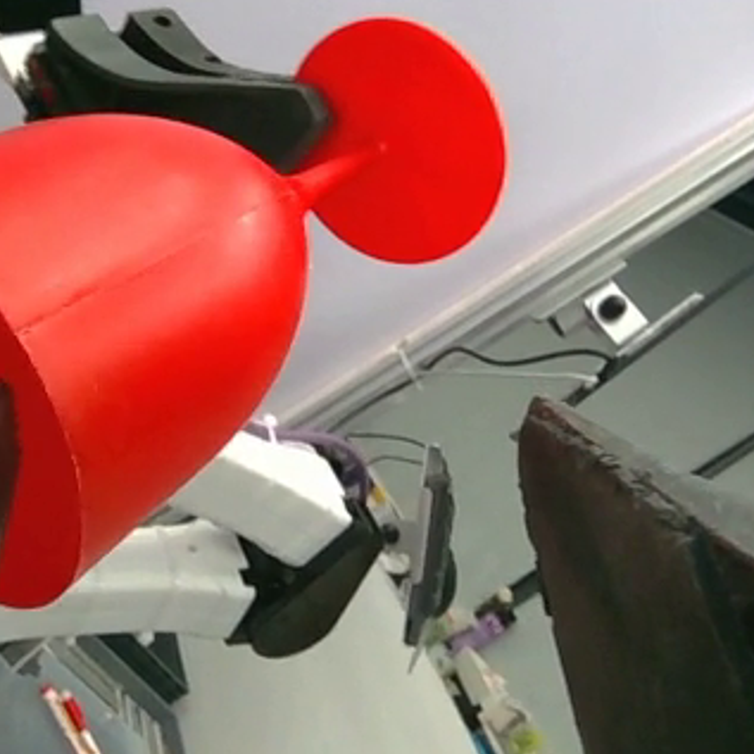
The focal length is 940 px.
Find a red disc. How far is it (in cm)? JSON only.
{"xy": [415, 108], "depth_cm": 26.2}
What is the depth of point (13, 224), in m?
0.142
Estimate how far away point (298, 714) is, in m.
2.775
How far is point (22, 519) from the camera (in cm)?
14.9
